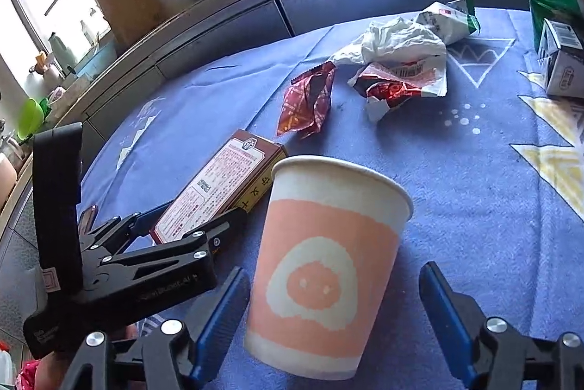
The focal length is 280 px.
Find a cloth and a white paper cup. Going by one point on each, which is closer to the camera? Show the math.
Cloth: pixel (558, 213), depth ≈ 12.6 cm
White paper cup: pixel (337, 217), depth ≈ 10.4 cm
Depths: 10.4 < 12.6
Closer: white paper cup
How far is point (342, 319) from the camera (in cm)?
10.1
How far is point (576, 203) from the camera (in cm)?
12.2
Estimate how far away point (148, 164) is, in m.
0.334
